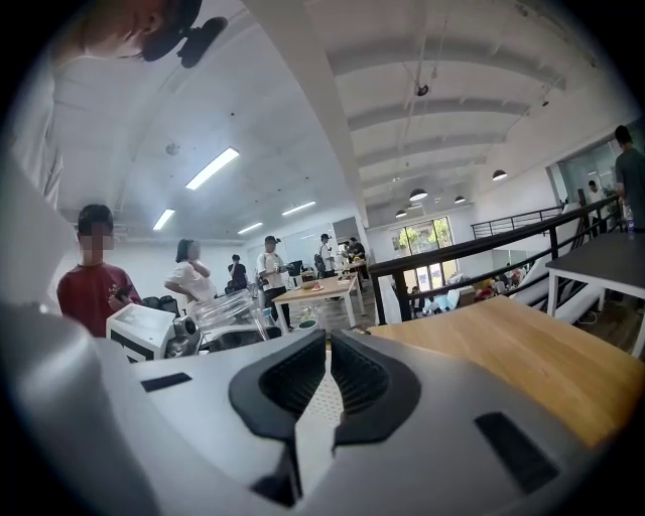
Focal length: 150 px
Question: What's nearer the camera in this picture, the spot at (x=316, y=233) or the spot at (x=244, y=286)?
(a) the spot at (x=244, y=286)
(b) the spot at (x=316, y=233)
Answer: a

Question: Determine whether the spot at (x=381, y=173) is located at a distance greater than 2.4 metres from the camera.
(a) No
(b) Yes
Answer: b

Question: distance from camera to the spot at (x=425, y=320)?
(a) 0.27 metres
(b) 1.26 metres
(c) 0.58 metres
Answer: c

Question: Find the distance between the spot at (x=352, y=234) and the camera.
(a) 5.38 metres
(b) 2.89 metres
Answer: a

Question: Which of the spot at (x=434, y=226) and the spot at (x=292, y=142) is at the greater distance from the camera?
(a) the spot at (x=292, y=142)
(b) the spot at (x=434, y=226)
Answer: b

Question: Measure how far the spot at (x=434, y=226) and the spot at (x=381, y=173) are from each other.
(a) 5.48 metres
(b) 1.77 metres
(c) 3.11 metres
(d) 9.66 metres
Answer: c

